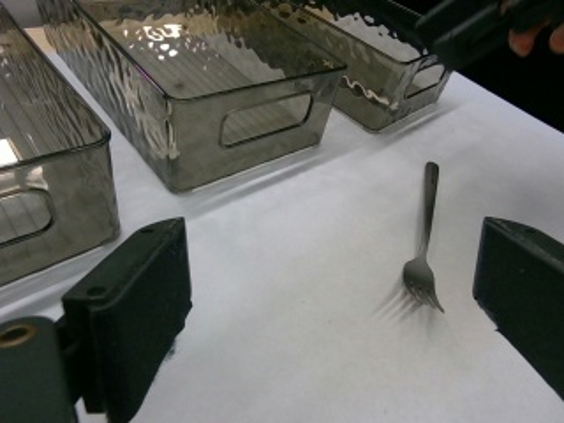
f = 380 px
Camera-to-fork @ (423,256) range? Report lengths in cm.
27.7
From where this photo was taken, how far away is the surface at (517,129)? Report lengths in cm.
46.0
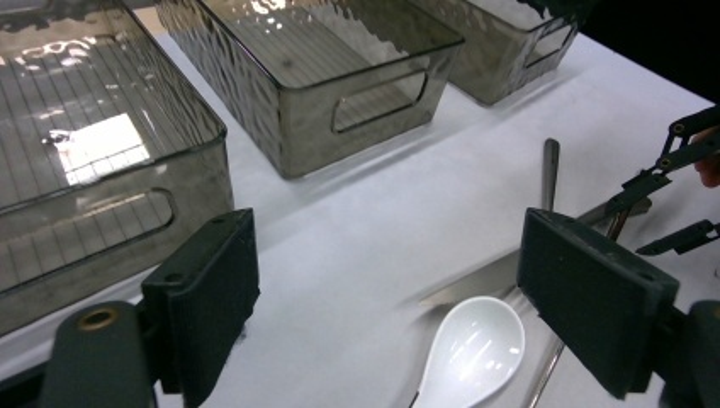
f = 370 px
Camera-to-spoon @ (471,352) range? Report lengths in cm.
20.4
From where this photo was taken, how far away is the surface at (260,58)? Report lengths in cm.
34.6
